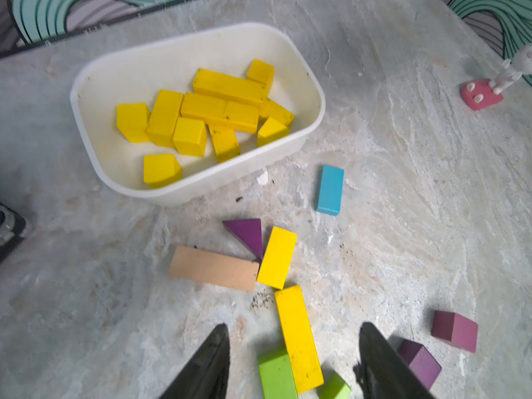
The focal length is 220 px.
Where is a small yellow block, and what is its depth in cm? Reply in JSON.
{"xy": [290, 302], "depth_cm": 23.8}
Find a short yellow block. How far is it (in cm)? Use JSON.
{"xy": [162, 123], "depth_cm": 25.9}
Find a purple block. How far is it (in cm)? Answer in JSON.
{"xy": [421, 362], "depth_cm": 22.9}
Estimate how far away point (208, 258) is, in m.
0.239
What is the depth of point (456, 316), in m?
0.250
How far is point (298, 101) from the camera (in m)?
0.320
